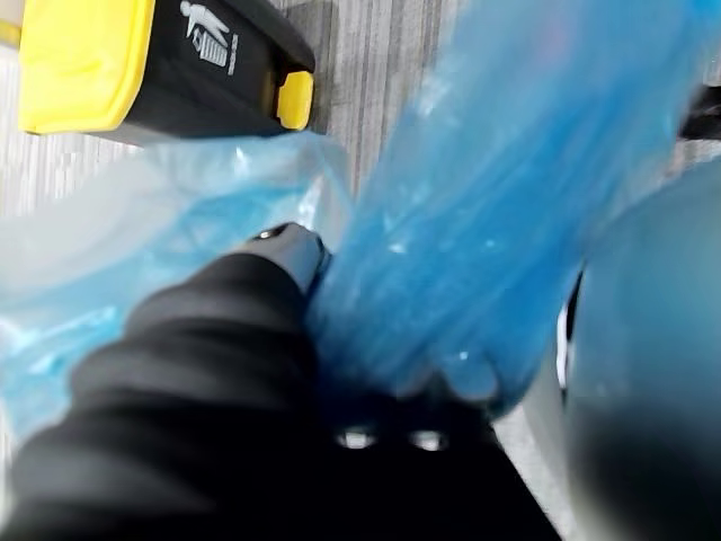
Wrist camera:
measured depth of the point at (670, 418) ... 99 mm.
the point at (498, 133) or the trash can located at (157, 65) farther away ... The trash can located at (157, 65).
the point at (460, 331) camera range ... 84 mm.
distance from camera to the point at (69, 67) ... 443 mm.
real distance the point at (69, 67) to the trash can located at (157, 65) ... 120 mm.
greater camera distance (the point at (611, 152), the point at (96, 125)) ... The point at (96, 125).
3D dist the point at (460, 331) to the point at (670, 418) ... 75 mm.
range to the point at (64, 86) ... 451 mm.
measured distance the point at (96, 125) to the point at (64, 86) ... 68 mm.
